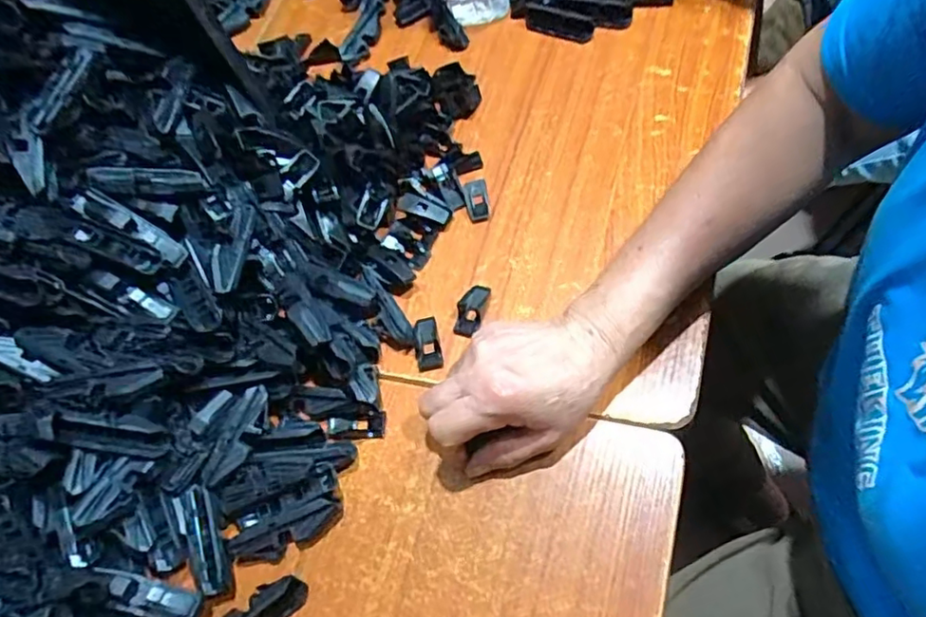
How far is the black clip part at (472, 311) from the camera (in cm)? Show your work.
Edges: (480, 284), (462, 337)
Real span ≈ 4.1 cm
Span in the image = sqrt((480 - 462)^2 + (337 - 284)^2) = 56 px
Focal length ≈ 600 px
Distance = focal length * real span / span in the image = 600 * 4.1 / 56 = 43.9 cm
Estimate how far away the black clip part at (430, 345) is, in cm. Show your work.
Edges: (421, 319), (432, 371)
Real span ≈ 3.9 cm
Span in the image = sqrt((432 - 421)^2 + (371 - 319)^2) = 53 px
Distance = focal length * real span / span in the image = 600 * 3.9 / 53 = 44.2 cm
